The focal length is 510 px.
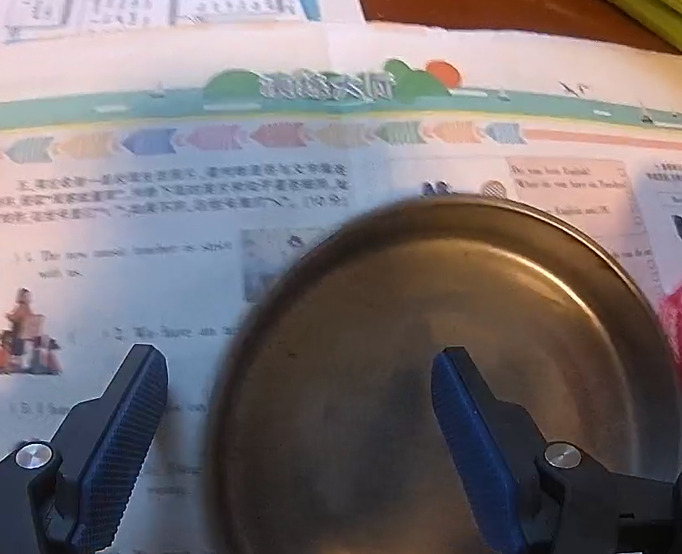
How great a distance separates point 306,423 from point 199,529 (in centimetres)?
4.0

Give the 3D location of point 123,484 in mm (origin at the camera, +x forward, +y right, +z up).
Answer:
(84, -40, -40)

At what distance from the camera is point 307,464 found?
0.12 metres

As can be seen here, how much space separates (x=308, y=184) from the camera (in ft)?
0.49

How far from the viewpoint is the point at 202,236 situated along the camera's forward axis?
0.14 meters

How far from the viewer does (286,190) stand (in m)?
0.15

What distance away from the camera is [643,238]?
0.561ft

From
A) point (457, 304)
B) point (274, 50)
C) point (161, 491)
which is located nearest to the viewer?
point (161, 491)

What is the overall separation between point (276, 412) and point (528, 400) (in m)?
0.07

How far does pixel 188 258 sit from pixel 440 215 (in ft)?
0.23

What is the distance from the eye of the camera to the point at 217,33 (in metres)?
0.16

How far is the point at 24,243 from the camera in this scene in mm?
126

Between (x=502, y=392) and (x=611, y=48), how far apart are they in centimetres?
18.9

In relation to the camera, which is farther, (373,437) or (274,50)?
(274,50)

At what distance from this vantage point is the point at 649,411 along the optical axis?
0.418 ft

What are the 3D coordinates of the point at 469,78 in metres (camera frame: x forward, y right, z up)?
(0.178, 0.050, 0.074)

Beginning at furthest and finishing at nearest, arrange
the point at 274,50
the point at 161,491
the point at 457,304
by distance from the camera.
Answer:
the point at 274,50
the point at 457,304
the point at 161,491

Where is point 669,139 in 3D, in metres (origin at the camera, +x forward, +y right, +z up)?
(0.197, 0.157, 0.060)

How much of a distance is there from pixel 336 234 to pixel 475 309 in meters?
0.04

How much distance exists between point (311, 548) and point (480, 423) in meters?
0.06

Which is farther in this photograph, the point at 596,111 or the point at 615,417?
the point at 596,111

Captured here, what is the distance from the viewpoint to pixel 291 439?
0.12 meters

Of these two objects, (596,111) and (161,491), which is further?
(596,111)
